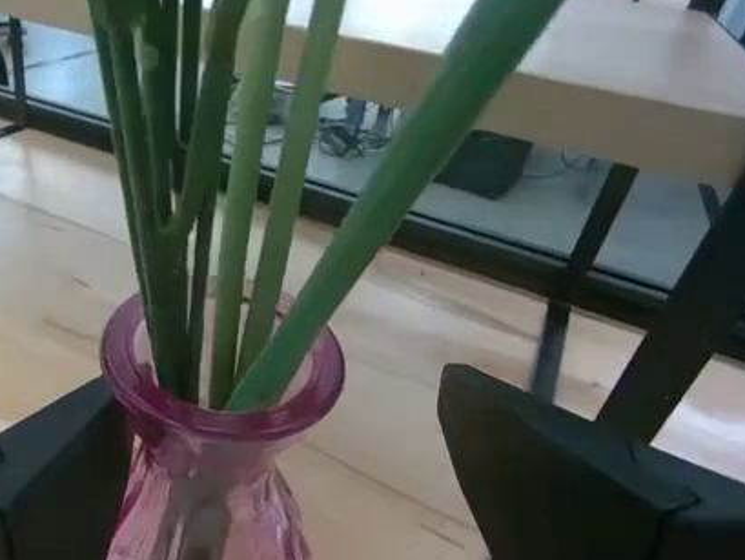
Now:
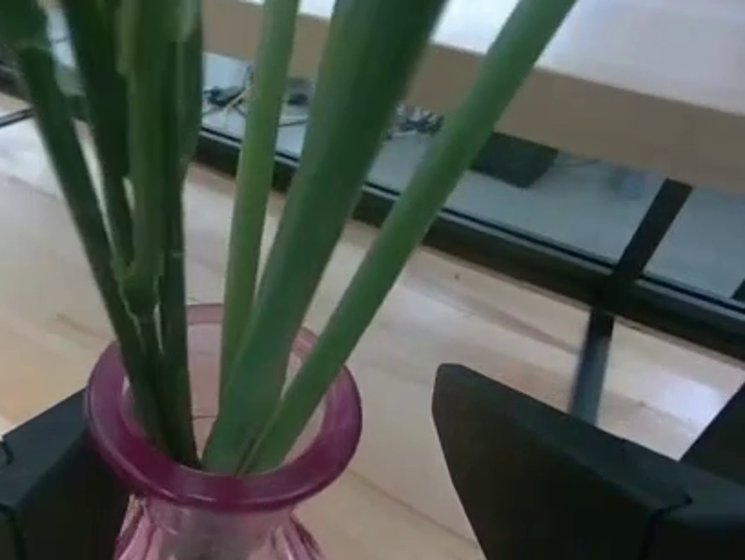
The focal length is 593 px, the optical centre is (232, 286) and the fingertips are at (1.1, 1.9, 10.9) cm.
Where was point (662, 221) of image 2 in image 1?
[608, 213]
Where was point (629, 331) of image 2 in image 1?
[583, 319]
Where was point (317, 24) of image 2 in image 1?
[298, 33]
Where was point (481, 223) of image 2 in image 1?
[448, 224]
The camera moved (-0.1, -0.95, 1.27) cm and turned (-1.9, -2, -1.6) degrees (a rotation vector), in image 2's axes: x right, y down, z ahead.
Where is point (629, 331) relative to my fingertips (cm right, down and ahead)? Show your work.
In image 1: (583, 319)
Lens distortion: small
Without the rotation = (583, 319) rotated by (1.9, 2, 1.6) degrees = (610, 310)
Disparity in y = 310 - 331 = -21 px
Pixels from centre = 310 - 286 = 24 px
Depth = (focal length × move down - pixels from centre × move ahead) / disparity = (593 × (-0.95) - 24 × 1.27) / (-21) = (-563.35 - 30.48) / (-21) = -593.83 / (-21) = 28.3 cm
Right of the camera ≈ 19.2 cm
Down from the camera ≈ 2.2 cm
From the fingertips = (right, down, depth) - fingertips = (19.2, 2.2, 28.3) - (1.1, 1.9, 10.9) = (18.1, 0.3, 17.4) cm
Is that point where the fingertips would close? no
